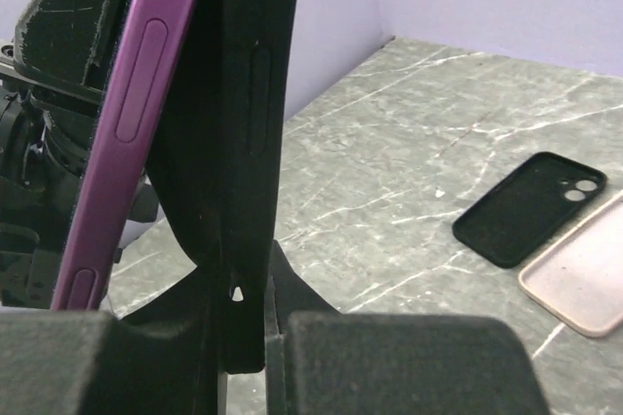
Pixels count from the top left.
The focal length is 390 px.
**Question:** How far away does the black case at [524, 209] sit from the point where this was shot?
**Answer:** Roughly 41.2 centimetres.

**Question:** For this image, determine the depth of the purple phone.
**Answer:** Roughly 5.6 centimetres.

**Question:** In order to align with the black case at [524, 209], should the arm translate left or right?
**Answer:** Right.

